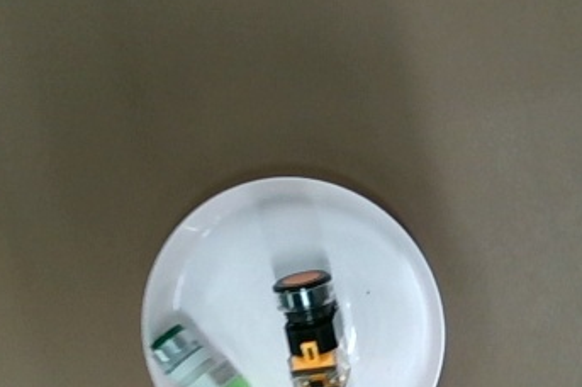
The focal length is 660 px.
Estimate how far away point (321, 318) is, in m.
0.377
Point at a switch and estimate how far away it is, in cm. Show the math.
Pixel: (307, 328)
Opposite edges: (286, 338), (335, 328)
Size in pixels = sqrt((335 - 286)**2 + (338 - 328)**2) = 50 px
True size ~ 2.8 cm
Depth = focal length * true size / size in pixels = 660 * 2.8 / 50 = 37.0 cm
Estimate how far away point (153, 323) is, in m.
0.404
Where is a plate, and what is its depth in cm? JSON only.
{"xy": [392, 277], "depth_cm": 39.4}
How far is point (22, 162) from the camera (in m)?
0.422
